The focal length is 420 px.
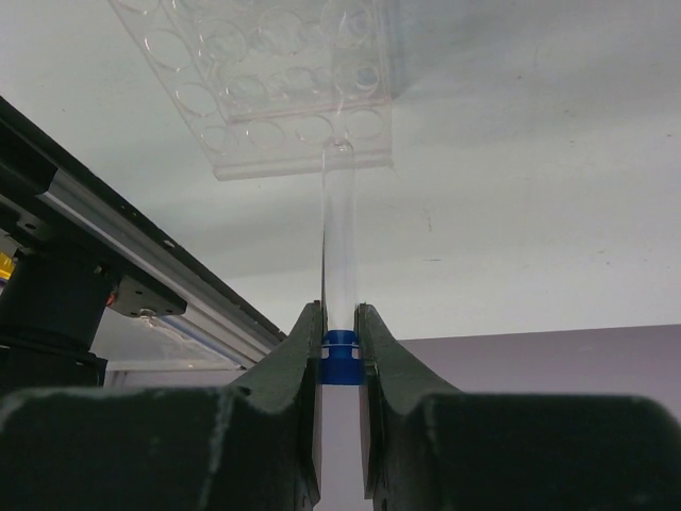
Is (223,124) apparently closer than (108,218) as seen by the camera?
Yes

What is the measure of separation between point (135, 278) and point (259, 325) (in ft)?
0.529

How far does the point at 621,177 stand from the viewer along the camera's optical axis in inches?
8.42

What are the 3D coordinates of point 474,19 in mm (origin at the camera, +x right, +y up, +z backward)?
(46, 85, -147)

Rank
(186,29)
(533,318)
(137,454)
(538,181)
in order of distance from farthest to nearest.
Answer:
1. (533,318)
2. (538,181)
3. (186,29)
4. (137,454)

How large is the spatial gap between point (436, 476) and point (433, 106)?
0.568 ft

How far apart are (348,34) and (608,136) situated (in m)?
0.129

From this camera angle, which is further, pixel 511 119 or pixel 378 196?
pixel 378 196

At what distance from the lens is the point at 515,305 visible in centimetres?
35.8

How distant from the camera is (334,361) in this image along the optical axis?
0.398 ft

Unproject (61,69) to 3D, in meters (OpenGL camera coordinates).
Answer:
(-0.121, 0.080, -0.175)

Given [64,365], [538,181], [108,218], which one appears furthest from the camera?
[108,218]

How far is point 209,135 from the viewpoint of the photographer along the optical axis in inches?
8.01

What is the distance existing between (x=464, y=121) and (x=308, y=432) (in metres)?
0.160

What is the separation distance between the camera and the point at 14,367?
0.229 m

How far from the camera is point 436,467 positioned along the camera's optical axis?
0.034 metres

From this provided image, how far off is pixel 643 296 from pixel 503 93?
0.835 feet

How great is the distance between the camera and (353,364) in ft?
0.399

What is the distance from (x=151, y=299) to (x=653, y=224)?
392mm

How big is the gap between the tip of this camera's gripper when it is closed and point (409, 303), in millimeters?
227

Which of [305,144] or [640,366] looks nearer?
[305,144]

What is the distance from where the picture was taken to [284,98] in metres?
0.182

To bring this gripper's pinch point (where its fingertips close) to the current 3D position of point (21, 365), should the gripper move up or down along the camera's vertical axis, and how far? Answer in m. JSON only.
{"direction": "down", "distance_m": 0.044}

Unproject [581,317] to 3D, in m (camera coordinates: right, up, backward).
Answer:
(0.214, -0.054, -0.374)

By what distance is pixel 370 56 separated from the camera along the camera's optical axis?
162 millimetres

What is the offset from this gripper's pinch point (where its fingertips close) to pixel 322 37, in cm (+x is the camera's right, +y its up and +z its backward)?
(-0.7, 10.0, -0.7)

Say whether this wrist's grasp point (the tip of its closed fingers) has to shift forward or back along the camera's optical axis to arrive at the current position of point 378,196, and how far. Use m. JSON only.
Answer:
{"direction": "forward", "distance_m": 0.089}
